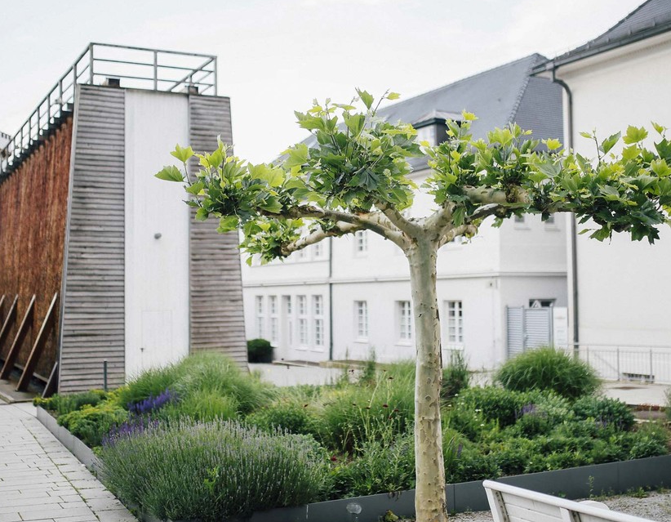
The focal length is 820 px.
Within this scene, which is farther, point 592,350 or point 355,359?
point 355,359

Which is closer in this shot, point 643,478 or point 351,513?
point 351,513

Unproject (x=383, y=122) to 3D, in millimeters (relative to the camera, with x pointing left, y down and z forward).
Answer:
(-303, -875, 5204)

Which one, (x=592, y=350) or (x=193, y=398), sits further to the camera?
(x=592, y=350)

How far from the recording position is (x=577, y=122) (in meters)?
21.5

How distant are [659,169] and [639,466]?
4.61 meters

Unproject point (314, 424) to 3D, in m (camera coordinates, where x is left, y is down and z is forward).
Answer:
(0.24, 1.88, 9.49)

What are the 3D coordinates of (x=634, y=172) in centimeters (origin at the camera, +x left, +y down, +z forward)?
(-186, -55, 508)

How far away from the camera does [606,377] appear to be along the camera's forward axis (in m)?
20.0

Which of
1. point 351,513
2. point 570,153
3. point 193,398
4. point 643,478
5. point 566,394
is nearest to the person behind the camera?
point 570,153

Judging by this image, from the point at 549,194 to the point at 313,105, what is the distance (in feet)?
5.29

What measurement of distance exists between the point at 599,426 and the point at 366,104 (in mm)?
6356

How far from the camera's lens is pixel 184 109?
18.5 meters

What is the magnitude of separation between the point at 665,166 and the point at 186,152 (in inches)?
115

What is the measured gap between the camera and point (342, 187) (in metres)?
5.08

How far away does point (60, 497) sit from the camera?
816cm

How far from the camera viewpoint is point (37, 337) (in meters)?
17.9

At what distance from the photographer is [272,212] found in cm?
562

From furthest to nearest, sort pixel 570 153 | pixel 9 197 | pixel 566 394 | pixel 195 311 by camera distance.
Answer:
1. pixel 9 197
2. pixel 195 311
3. pixel 566 394
4. pixel 570 153

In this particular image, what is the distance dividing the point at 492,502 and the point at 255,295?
34.3 meters

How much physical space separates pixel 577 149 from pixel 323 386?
12.2m

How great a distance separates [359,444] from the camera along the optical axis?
9.07 metres

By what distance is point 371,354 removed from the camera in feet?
45.5
